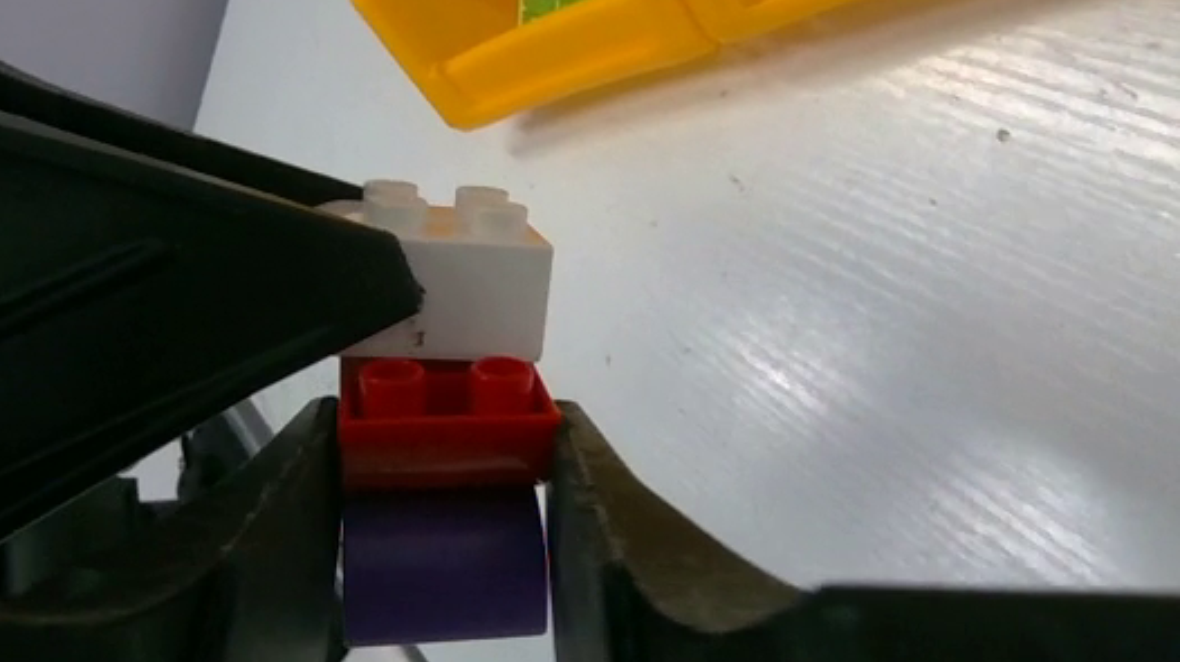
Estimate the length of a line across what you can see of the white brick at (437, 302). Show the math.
Actual size ≈ 2.5 cm
Edge pixels: (435, 357), (441, 206)
Size in pixels = √((441 - 435)² + (357 - 206)²) = 151 px
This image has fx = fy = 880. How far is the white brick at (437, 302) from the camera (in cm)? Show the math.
Depth = focal length · actual size / size in pixels = 880 · 2.5 / 151 = 14.6 cm
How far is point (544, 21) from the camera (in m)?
0.288
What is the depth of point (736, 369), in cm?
27.6
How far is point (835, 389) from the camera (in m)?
0.251
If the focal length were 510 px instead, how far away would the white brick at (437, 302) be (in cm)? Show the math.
Depth = focal length · actual size / size in pixels = 510 · 2.5 / 151 = 8.4 cm
